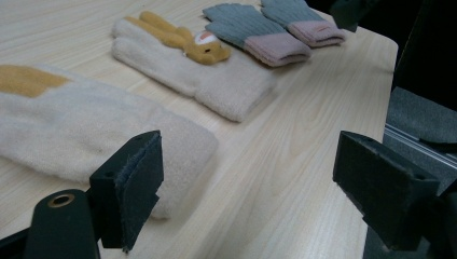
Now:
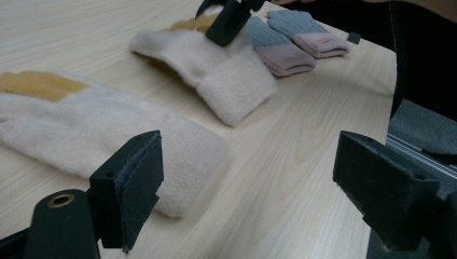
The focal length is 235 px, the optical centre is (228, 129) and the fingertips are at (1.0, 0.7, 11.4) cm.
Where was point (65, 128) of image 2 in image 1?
[41, 126]
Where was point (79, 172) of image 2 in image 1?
[56, 172]
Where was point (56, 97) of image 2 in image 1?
[34, 93]
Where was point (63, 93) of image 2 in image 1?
[41, 88]
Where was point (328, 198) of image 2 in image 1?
[323, 193]
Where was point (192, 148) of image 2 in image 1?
[179, 144]
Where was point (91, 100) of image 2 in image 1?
[71, 95]
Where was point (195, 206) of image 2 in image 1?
[183, 206]
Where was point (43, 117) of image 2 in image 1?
[19, 114]
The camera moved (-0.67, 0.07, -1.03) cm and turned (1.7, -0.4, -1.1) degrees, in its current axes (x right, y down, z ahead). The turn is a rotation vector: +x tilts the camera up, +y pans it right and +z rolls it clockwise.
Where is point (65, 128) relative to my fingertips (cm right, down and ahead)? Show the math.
Match in image 1: (41, 126)
Lens distortion: small
With the camera's turn undone = (41, 126) rotated by (-1.7, 0.4, 1.1) degrees = (44, 129)
Shift in x = 44 − 65 = -21 px
Pixels from centre = 44 − 228 = -184 px
Depth = (focal length × move right − pixels from centre × move ahead) / shift = (235 × (-0.67) − (-184) × (-1.03)) / (-21) = (-157.45 − 189.52) / (-21) = -346.97 / (-21) = 16.5 cm
Right of the camera ≈ -11.6 cm
Down from the camera ≈ -0.1 cm
Offset = (right, down, depth) − fingertips = (-11.6, -0.1, 16.5) − (1.0, 0.7, 11.4) = (-12.6, -0.8, 5.1) cm
Between the fingers? no
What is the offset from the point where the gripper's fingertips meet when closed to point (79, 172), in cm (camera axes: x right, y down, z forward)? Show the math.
Match in image 1: (56, 172)
Lens distortion: small
With the camera's turn undone = (56, 172) rotated by (-1.7, 0.4, 1.1) degrees = (57, 176)
Shift in x = 57 − 79 = -22 px
Pixels from centre = 57 − 228 = -171 px
Depth = (focal length × move right − pixels from centre × move ahead) / shift = (235 × (-0.67) − (-171) × (-1.03)) / (-22) = (-157.45 − 176.13) / (-22) = -333.58 / (-22) = 15.2 cm
Right of the camera = (x − centre x) × depth / focal length = (79 − 228) × 15.2 / 235 = -9.6 cm
Down from the camera = (y − centre y) × depth / focal length = (172 − 129) × 15.2 / 235 = 2.8 cm
Offset = (right, down, depth) − fingertips = (-9.6, 2.8, 15.2) − (1.0, 0.7, 11.4) = (-10.6, 2.1, 3.8) cm
Between the fingers? no
